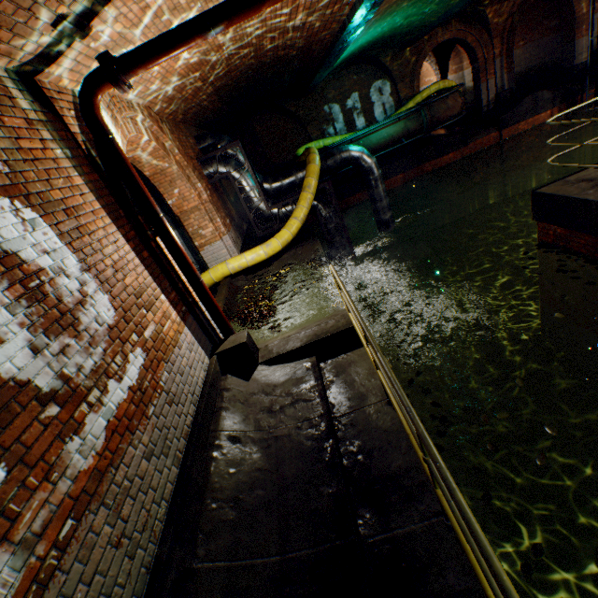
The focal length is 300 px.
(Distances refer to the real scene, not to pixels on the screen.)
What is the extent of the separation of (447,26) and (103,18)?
18.1 meters

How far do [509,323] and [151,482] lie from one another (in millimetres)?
11411

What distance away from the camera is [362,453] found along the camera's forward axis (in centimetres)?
308

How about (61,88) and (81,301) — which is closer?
(81,301)

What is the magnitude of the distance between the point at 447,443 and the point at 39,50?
32.3ft

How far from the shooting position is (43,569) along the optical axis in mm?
1624

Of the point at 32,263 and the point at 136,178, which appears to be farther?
the point at 136,178

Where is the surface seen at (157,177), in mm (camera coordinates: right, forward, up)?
(-3198, 6754, 2754)

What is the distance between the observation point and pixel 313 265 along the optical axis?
7.98 metres

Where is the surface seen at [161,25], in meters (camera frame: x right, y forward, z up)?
(-1.77, 3.84, 3.51)

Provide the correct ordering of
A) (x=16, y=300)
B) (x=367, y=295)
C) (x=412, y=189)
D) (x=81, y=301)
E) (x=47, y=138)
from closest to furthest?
(x=16, y=300)
(x=81, y=301)
(x=47, y=138)
(x=367, y=295)
(x=412, y=189)

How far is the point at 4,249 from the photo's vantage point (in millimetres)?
2115

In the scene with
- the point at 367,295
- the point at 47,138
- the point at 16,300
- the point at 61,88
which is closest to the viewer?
the point at 16,300

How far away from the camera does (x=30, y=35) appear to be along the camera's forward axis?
2.68 m

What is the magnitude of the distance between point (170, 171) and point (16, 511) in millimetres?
6654

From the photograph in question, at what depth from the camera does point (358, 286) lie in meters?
11.0

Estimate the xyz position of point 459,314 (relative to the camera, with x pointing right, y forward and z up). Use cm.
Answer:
(642, 1198, -62)

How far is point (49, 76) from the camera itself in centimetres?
328

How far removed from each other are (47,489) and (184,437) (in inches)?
58.0

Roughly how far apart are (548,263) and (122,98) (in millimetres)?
9277

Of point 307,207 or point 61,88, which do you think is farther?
point 307,207

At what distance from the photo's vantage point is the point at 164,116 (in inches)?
276

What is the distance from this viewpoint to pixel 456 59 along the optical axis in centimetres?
2492
